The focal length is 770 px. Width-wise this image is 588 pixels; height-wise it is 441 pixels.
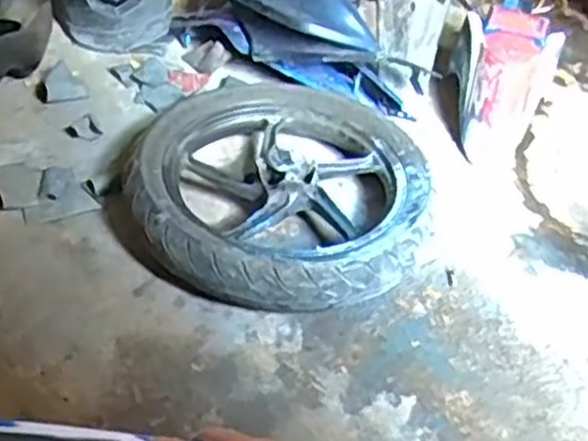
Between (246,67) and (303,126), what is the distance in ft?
0.805

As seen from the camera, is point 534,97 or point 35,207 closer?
point 35,207

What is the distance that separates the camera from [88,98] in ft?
4.660

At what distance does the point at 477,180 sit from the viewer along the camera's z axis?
54.31 inches

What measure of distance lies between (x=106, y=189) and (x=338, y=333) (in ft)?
1.481

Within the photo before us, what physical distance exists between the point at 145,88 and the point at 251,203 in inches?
15.59

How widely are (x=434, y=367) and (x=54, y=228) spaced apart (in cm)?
59.3

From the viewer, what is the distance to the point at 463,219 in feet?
4.194

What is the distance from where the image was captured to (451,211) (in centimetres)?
129.8

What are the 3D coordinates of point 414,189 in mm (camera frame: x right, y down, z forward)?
(186, -48, 1192)

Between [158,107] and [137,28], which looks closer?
[158,107]

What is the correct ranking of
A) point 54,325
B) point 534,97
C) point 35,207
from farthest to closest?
point 534,97 → point 35,207 → point 54,325

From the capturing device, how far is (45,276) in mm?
1085

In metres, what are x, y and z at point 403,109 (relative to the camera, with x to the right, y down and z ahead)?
(0.201, -0.203, 1.421)

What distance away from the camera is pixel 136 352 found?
3.291 feet

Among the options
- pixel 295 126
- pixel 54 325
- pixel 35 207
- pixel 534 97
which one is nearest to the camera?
pixel 54 325

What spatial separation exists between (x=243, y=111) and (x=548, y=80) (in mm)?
643

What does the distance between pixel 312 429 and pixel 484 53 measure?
84.7cm

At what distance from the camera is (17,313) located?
3.370 ft

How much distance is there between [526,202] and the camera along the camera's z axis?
1339 millimetres

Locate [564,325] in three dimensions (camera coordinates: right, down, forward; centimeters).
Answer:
(38.6, 15.0, 110.9)

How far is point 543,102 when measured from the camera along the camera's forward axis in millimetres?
1549

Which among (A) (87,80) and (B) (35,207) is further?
(A) (87,80)
